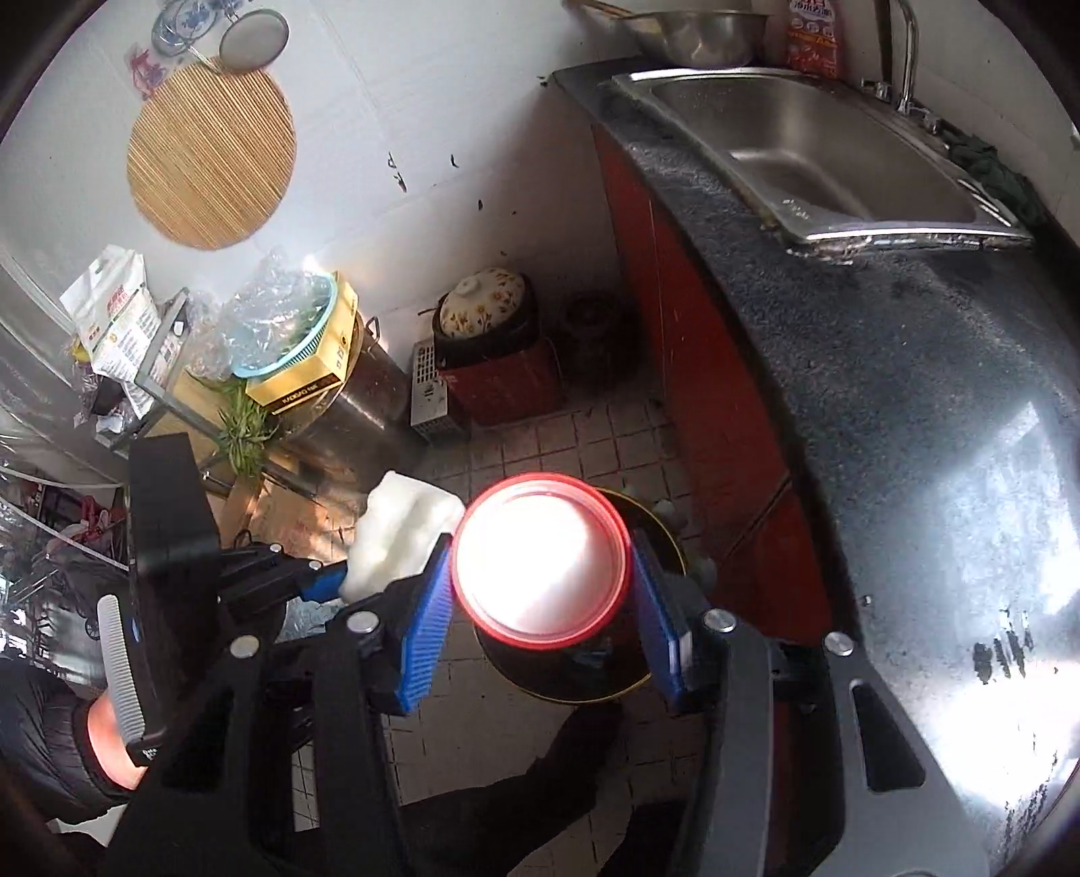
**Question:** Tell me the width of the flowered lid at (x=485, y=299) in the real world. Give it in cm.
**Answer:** 22.1

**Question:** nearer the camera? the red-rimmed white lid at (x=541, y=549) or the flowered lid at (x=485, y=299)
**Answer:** red-rimmed white lid

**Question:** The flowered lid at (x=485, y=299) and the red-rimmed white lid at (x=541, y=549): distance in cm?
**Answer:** 85.5

